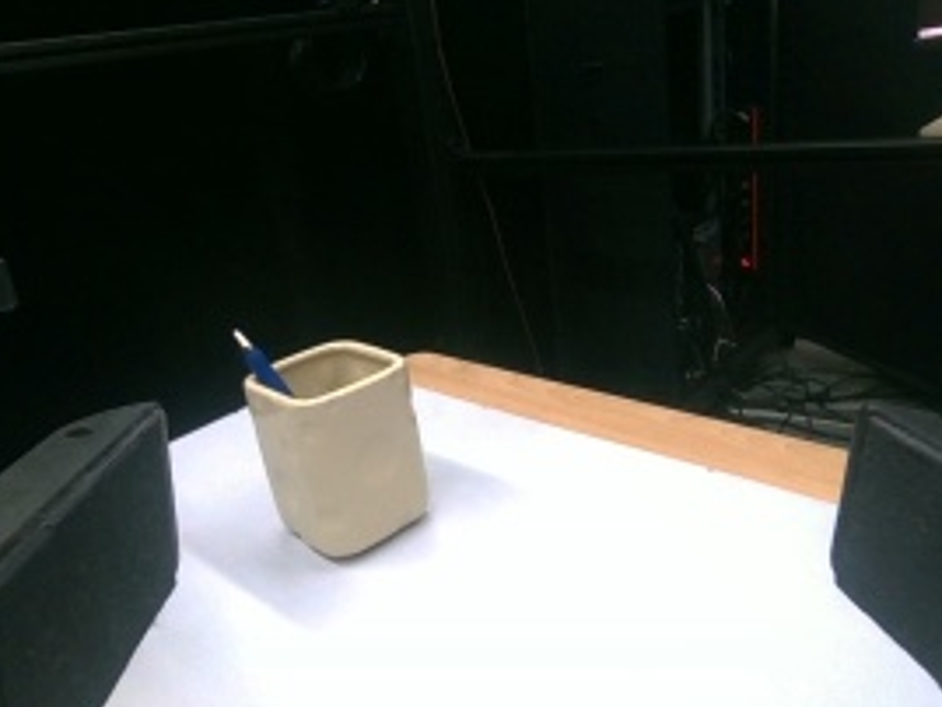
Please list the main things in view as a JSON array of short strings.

["beige container", "blue object with a pale tip", "white table covering", "wooden table edge", "two dark gripper fingers", "dark horizontal bars", "red light strip", "cables"]

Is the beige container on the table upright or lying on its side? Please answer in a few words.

It is upright.

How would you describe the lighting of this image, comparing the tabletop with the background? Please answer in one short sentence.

The tabletop is brightly lit, whereas the background is very dark.

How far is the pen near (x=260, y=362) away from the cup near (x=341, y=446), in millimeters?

78 millimeters

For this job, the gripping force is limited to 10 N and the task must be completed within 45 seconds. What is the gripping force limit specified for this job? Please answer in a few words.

10 N

